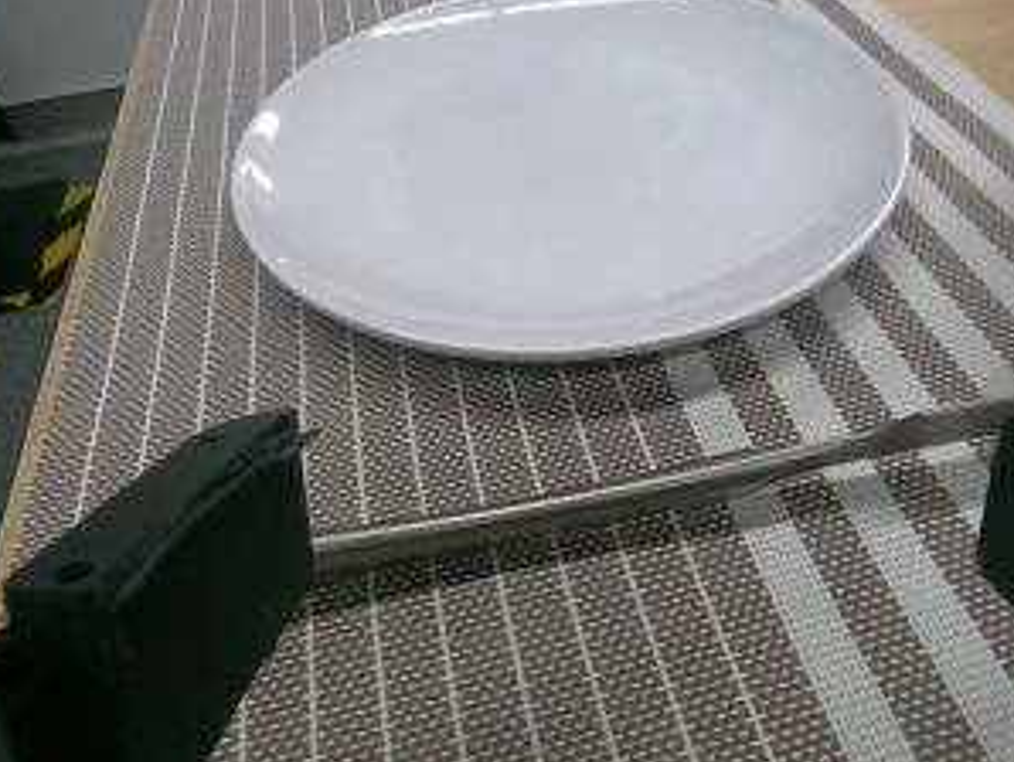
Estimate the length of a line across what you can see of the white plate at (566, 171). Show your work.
Physical size ≈ 18.8 cm
Edges: (236, 173), (903, 173)
Apparent size = 903 - 236 = 667 px
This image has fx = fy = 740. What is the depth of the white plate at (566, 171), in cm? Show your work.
Distance from the camera = focal length × physical size / apparent size = 740 × 18.8 / 667 = 20.9 cm
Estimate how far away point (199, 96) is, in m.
0.29
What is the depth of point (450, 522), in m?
0.15
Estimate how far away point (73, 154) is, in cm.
139.2
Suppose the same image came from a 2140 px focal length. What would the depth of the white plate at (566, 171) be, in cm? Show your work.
Distance from the camera = focal length × physical size / apparent size = 2140 × 18.8 / 667 = 60.3 cm
